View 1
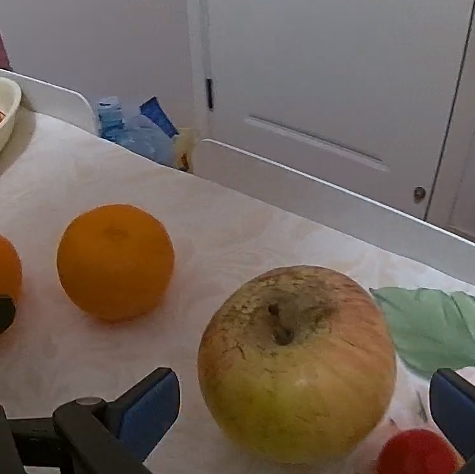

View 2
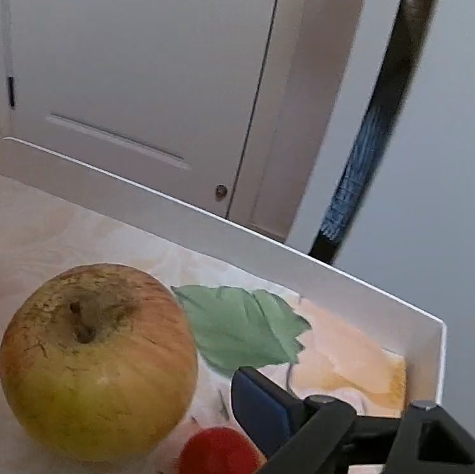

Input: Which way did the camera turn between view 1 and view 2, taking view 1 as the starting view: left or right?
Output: right
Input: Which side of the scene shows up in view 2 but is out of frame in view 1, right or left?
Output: right
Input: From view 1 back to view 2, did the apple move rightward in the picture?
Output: no
